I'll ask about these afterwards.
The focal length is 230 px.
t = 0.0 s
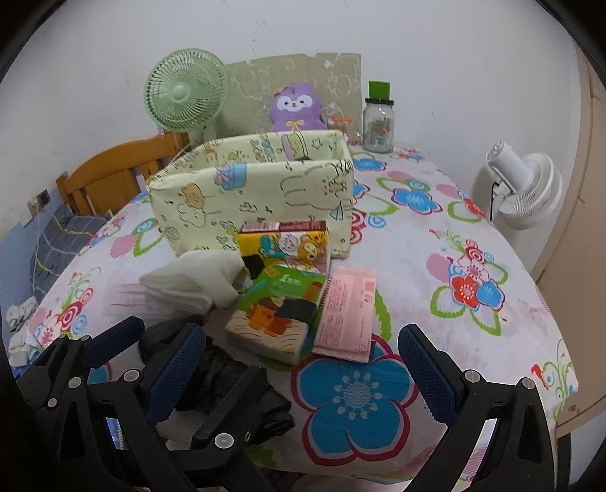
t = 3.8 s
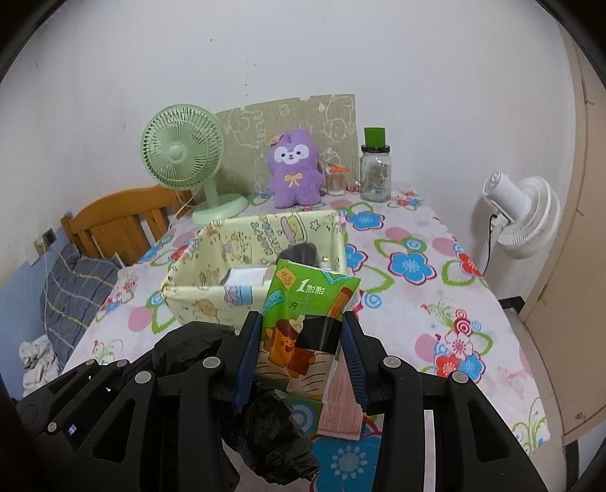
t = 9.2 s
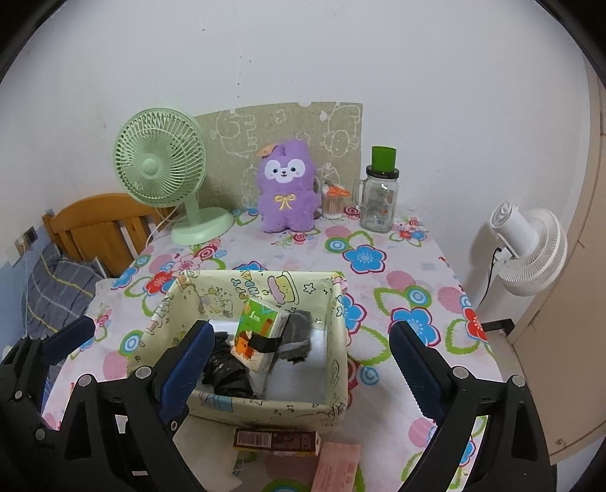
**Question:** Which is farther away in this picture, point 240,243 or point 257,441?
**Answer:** Point 240,243

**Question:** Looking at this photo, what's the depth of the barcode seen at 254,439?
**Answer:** 15.4 centimetres

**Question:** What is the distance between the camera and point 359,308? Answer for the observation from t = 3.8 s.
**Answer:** 29.3 centimetres

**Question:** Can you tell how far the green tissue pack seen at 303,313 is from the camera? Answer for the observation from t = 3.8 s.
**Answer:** 11.7 centimetres

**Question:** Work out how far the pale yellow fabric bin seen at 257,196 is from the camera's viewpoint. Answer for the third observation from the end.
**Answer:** 18.5 centimetres

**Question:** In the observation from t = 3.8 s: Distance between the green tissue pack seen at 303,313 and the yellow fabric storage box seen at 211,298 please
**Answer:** 12.5 centimetres

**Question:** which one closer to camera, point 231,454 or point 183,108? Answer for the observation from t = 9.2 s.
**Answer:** Point 231,454

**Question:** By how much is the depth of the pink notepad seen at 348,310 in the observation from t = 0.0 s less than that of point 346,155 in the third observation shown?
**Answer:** 37.2 centimetres

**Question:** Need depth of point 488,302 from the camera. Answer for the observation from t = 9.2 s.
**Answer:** 85.2 centimetres

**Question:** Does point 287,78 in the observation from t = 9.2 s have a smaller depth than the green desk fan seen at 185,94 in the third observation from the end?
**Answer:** No

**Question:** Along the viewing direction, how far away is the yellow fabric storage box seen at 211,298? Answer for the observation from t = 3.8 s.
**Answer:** 20.7 centimetres

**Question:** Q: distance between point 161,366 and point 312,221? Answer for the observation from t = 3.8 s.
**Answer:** 26.2 centimetres

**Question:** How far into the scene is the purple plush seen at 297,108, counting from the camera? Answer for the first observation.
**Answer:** 49.3 centimetres

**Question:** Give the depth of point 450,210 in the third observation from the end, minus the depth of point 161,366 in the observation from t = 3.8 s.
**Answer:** 20.1 centimetres

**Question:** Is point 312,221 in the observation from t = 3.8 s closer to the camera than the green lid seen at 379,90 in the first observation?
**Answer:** Yes

